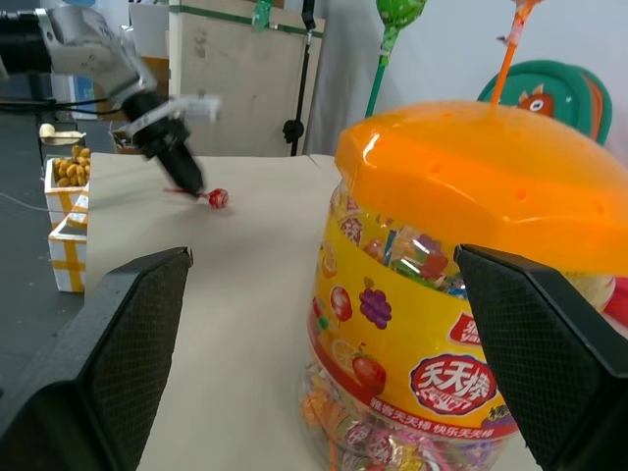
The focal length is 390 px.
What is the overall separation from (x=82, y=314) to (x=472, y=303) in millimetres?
85

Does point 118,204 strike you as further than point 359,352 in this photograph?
Yes

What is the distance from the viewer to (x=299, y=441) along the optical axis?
254mm

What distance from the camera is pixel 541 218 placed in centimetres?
12.9

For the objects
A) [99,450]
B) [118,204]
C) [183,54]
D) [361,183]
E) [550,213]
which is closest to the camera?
[99,450]

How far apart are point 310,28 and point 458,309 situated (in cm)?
121.5

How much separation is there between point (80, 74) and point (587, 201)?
44.1 cm

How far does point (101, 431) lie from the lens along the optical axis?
0.060 m

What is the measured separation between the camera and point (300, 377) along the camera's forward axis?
11.82 inches

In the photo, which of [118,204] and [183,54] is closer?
[118,204]

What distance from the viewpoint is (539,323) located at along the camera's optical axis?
0.226ft

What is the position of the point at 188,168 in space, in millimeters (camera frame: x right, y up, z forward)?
(-143, 78, 464)

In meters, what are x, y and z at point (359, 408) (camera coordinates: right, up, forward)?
(0.027, -0.093, 0.204)

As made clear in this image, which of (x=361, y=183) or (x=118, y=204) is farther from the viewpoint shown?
(x=118, y=204)

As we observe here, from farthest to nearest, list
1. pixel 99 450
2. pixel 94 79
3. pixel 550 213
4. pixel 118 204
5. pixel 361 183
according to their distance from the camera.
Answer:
pixel 118 204 > pixel 94 79 > pixel 361 183 > pixel 550 213 > pixel 99 450

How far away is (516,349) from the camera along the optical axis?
0.076m

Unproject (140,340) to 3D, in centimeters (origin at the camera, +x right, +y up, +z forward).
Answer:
(-3.1, -2.0, 7.2)

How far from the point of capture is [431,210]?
0.476 ft

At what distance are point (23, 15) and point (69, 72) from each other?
0.178 feet

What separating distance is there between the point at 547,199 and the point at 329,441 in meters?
0.190

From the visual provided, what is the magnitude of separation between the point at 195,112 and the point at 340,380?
1.164 ft

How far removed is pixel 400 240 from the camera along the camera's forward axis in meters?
0.158

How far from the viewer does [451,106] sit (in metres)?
0.191
